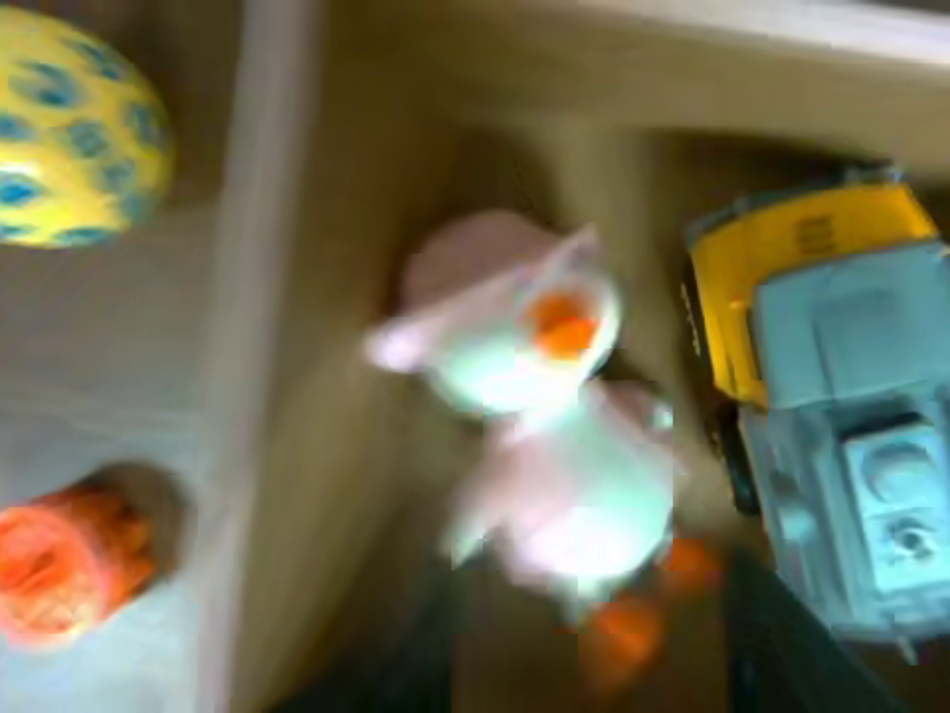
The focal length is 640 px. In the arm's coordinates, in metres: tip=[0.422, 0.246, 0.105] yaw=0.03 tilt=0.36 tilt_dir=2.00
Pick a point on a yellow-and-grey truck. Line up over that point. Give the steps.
Yellow-and-grey truck: at (865, 399)
Where the gripper would land: (612, 465)
Error right in the image ~ 0.053 m
Error up in the image ~ 0.023 m
Image right, in the arm's axes = (cos(yaw), sin(yaw)) = (cos(0.03), sin(0.03)) = (1.000, 0.030)
Image up, in the arm's axes = (-sin(yaw), cos(yaw)) = (-0.030, 1.000)
Move = error right * image right + error up * image up = 0.053 * (1.000, 0.030) + 0.023 * (-0.030, 1.000) = (0.052, 0.025) m
New position = tip + move = (0.422, 0.246) + (0.052, 0.025) = (0.474, 0.271) m
Distance to move = sqrt(0.052**2 + 0.025**2) = 0.058 m
Lined up before the move (within 0.02 m)? 0.058 >= 0.02, so no
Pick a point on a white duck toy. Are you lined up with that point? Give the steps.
White duck toy: at (541, 456)
Where the gripper would land: (612, 465)
Error right in the image ~ -0.017 m
Error up in the image ~ 0.003 m
Image right, in the arm's axes = (cos(yaw), sin(yaw)) = (cos(0.03), sin(0.03)) = (1.000, 0.030)
Image up, in the arm's axes = (-sin(yaw), cos(yaw)) = (-0.030, 1.000)
Move = error right * image right + error up * image up = -0.017 * (1.000, 0.030) + 0.003 * (-0.030, 1.000) = (-0.017, 0.002) m
New position = tip + move = (0.422, 0.246) + (-0.017, 0.002) = (0.405, 0.248) m
Distance to move = sqrt((-0.017)**2 + 0.002**2) = 0.017 m
Lined up (within 0.02 m)? 0.017 < 0.02, so yes
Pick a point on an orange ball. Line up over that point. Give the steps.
Orange ball: at (62, 561)
Where the gripper would land: (612, 465)
Error right in the image ~ -0.191 m
Error up in the image ~ -0.049 m
Image right, in the arm's axes = (cos(yaw), sin(yaw)) = (cos(0.03), sin(0.03)) = (1.000, 0.030)
Image up, in the arm's axes = (-sin(yaw), cos(yaw)) = (-0.030, 1.000)
Move = error right * image right + error up * image up = -0.191 * (1.000, 0.030) + (-0.049) * (-0.030, 1.000) = (-0.190, -0.055) m
New position = tip + move = (0.422, 0.246) + (-0.190, -0.055) = (0.232, 0.191) m
Distance to move = sqrt((-0.190)**2 + (-0.055)**2) = 0.198 m
Lined up before the move (within 0.02 m)? 0.198 >= 0.02, so no
